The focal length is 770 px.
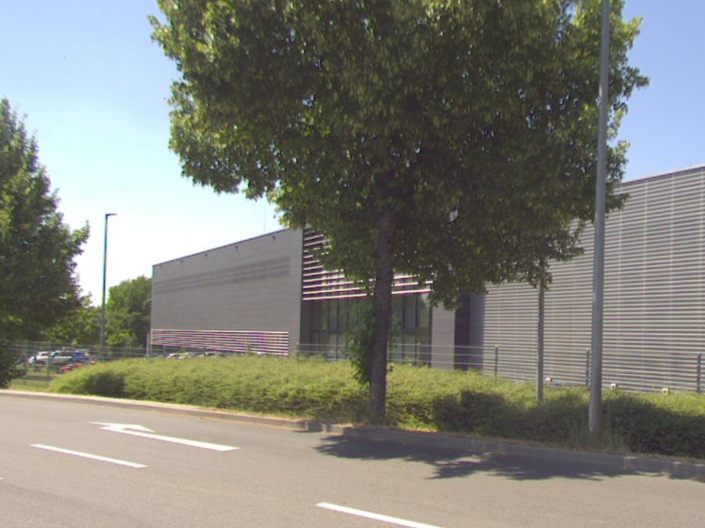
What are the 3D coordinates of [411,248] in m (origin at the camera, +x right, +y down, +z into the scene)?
(1.20, -0.29, 15.36)

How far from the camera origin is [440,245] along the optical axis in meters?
13.6

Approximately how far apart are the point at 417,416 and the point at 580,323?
51.2 ft

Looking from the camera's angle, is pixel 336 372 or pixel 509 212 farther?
pixel 336 372

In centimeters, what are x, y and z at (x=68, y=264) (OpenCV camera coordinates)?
(-941, 6, 2739)

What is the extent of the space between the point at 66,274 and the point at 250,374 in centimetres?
763

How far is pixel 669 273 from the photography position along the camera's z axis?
1028 inches

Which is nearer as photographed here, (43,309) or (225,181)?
(225,181)

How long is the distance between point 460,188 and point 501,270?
404cm

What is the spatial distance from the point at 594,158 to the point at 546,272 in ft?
10.4

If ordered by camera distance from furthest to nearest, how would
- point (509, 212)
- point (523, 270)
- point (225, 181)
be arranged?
point (225, 181) > point (523, 270) > point (509, 212)

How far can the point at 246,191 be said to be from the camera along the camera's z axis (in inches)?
596

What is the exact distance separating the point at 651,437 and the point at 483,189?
515 cm

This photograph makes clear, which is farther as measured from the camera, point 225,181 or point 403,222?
point 225,181

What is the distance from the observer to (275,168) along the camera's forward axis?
42.0 ft

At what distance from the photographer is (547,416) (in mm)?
14124

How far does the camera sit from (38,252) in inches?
1001

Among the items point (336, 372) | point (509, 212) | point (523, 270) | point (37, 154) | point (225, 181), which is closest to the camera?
point (509, 212)

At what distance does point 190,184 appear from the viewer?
1458 cm

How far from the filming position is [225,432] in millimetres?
12197

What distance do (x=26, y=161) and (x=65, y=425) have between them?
596 inches

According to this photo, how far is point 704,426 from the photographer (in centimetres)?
1179

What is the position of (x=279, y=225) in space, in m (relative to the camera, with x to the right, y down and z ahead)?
(-1.37, -0.71, 15.42)
